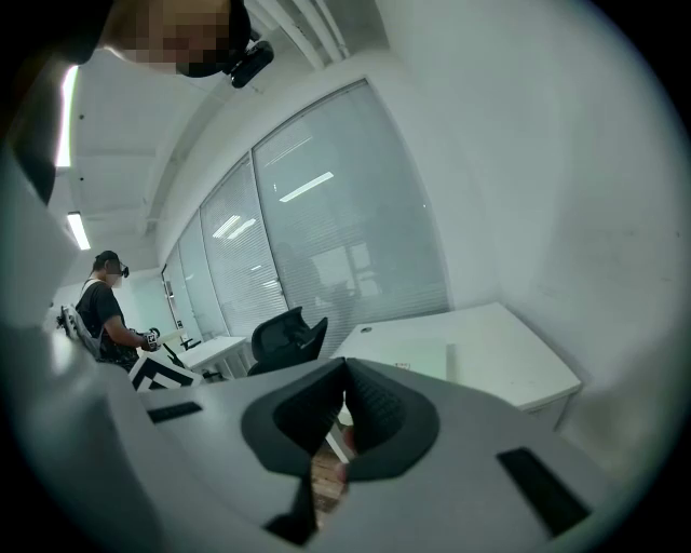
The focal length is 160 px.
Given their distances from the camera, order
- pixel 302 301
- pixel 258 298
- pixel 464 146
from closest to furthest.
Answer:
pixel 464 146 → pixel 302 301 → pixel 258 298

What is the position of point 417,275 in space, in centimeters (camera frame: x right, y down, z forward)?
(36.4, -0.5, 79.8)

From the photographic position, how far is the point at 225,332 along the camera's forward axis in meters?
1.553

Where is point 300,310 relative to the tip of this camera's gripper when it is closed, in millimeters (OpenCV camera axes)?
(-224, 116, 687)

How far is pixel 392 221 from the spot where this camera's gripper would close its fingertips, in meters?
0.804

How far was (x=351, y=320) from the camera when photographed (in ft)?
3.190

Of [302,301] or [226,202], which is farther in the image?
[226,202]

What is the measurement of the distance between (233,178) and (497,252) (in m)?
1.995

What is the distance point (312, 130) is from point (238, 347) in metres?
1.850

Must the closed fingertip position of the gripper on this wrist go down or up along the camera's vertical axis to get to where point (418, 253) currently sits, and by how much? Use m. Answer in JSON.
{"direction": "up", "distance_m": 0.172}

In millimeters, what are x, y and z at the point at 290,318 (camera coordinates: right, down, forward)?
(-260, 193, 728)

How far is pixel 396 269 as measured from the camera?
2.723 feet

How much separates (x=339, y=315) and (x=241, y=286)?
94.6 centimetres

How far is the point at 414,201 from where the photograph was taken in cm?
74.0

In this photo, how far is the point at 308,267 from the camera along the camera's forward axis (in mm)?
1019

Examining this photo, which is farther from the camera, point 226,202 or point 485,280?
point 226,202

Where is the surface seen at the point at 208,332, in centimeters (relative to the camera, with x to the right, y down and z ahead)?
(-185.0, 74.3, 174.4)

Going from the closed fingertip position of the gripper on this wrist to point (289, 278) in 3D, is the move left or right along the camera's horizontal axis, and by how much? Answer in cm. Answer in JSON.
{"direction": "left", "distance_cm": 38.3}

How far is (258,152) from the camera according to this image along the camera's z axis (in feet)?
3.383

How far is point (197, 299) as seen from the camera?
172.7 centimetres

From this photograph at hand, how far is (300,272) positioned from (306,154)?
2.559 feet

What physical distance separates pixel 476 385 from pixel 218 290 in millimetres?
2040

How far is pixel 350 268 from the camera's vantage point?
92.0cm

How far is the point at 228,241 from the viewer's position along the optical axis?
1.280 meters

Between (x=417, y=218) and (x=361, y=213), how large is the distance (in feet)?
0.967

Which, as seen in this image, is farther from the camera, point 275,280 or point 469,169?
point 275,280

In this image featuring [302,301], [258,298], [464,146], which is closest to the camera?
[464,146]
